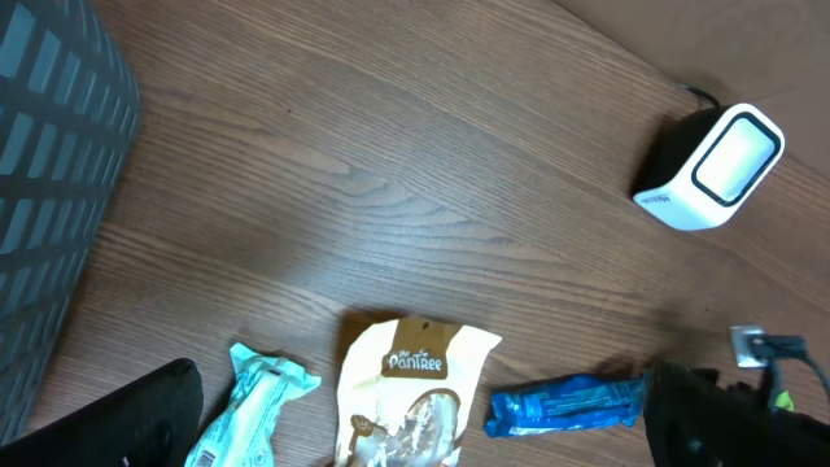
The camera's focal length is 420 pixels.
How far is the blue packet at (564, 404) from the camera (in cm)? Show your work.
Physical size ≈ 4.9 cm
Edges: (562, 380), (567, 429)
Apparent size = √((567 - 562)² + (429 - 380)²) = 49 px
Depth = focal length · physical size / apparent size = 420 · 4.9 / 49 = 42.0 cm
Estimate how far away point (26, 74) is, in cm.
17.5
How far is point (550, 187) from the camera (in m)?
0.459
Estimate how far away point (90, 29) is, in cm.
21.9
